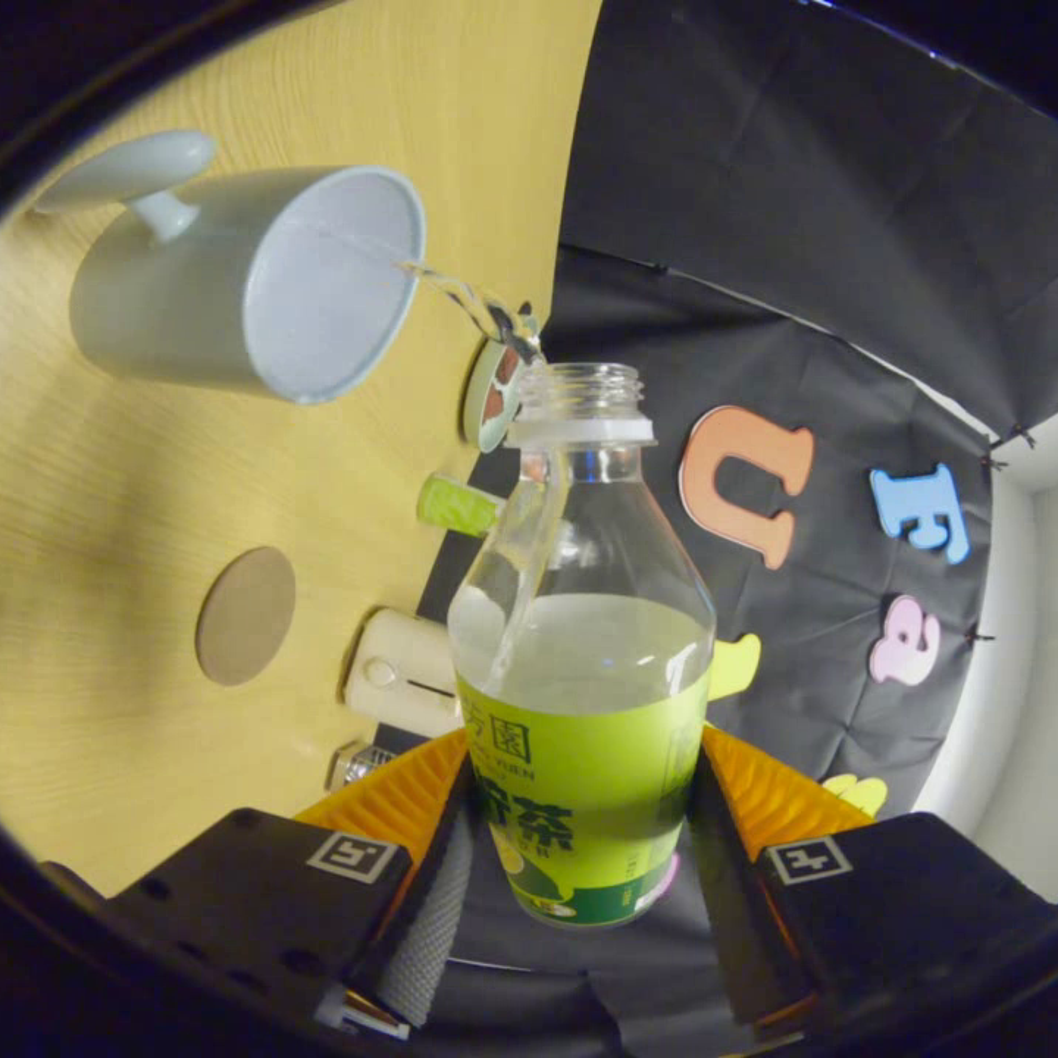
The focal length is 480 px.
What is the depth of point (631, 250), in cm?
80.9
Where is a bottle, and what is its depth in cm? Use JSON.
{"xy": [581, 614], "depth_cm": 9.1}
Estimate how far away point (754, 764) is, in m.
0.105
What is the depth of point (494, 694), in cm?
9.0
